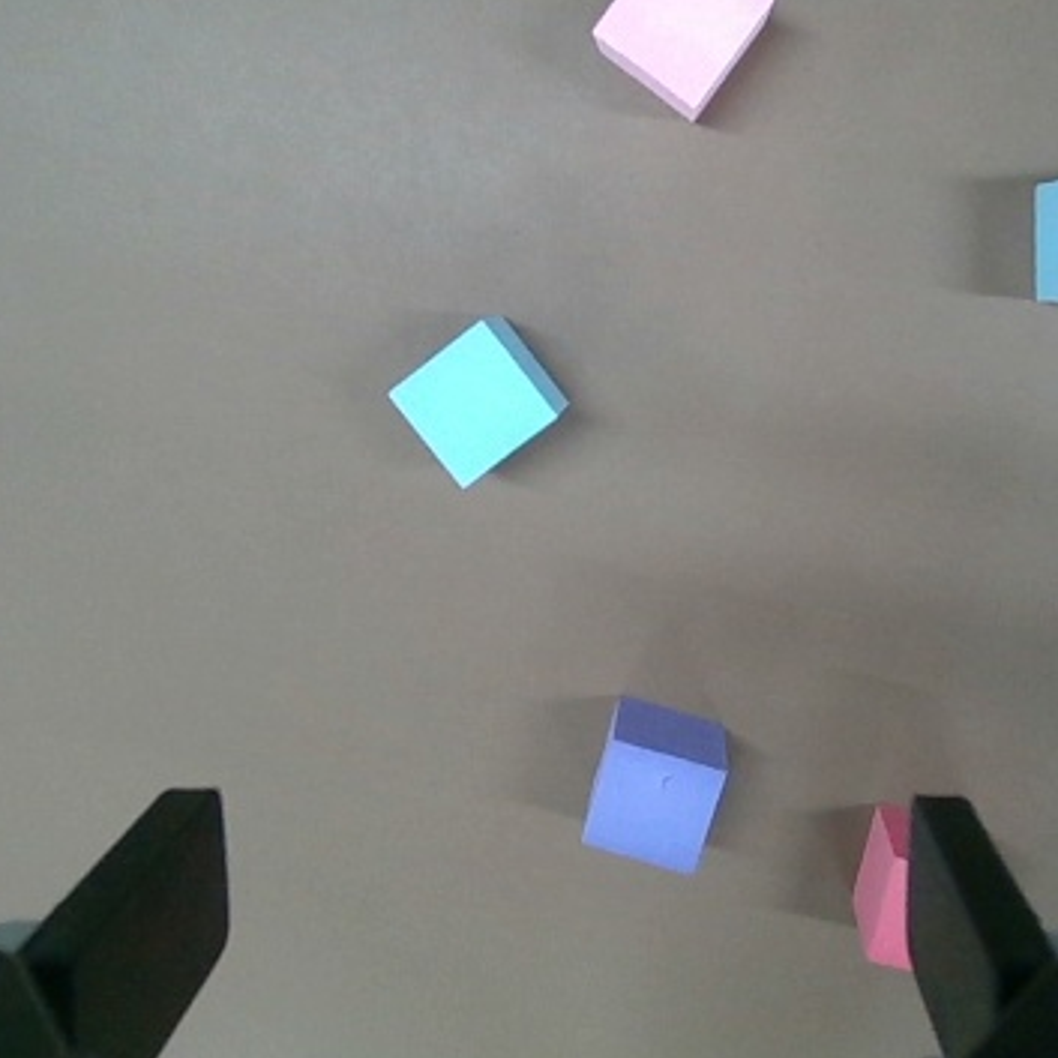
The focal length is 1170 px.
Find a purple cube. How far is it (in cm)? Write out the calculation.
Pixel: (666, 756)
Opposite edges: (638, 858), (680, 711)
Apparent span = √((680 - 638)² + (858 - 711)²) = 153 px
Real span ≈ 8.0 cm
Depth = focal length · real span / apparent span = 1170 · 8.0 / 153 = 61.2 cm
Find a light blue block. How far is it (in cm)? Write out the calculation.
Pixel: (481, 397)
Opposite edges: (427, 440), (533, 357)
Apparent span = √((533 - 427)² + (440 - 357)²) = 135 px
Real span ≈ 6.6 cm
Depth = focal length · real span / apparent span = 1170 · 6.6 / 135 = 57.2 cm
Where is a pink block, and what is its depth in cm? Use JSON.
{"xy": [684, 19], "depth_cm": 53.9}
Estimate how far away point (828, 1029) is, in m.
0.667
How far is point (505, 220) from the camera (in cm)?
61.3
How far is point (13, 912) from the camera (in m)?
0.678
